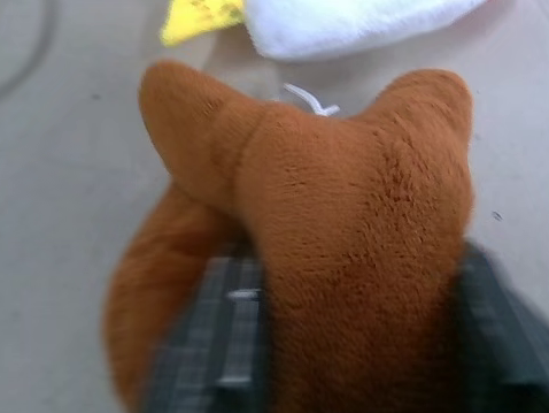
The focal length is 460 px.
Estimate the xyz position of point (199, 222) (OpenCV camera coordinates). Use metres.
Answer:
(-0.015, 0.003, 0.094)

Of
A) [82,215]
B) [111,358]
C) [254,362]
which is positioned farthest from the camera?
[82,215]

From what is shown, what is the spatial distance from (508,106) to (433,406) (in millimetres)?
111

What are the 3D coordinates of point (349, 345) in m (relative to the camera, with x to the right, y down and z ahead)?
(0.011, 0.021, 0.069)

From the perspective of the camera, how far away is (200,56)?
5.66 inches

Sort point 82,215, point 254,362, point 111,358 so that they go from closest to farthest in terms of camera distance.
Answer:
point 254,362, point 111,358, point 82,215

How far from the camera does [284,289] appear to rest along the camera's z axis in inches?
2.81

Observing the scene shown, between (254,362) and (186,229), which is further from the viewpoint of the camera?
(186,229)

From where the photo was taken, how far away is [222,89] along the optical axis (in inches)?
3.77

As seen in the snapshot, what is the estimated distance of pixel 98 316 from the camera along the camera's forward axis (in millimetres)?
106

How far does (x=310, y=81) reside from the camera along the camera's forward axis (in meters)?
0.141

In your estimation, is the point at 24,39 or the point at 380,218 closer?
the point at 380,218

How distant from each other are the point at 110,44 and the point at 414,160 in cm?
10.8

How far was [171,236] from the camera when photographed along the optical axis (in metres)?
0.094

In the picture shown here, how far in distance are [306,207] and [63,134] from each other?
0.278 ft

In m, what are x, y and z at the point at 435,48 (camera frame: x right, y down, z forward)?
(0.055, -0.054, 0.150)

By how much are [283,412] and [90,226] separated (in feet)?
0.236

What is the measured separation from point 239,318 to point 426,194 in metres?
0.036

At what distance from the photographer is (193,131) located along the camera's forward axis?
9.3 centimetres

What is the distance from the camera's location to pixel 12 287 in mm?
108

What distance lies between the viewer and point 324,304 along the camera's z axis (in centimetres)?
6.9

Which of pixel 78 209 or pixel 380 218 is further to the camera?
pixel 78 209
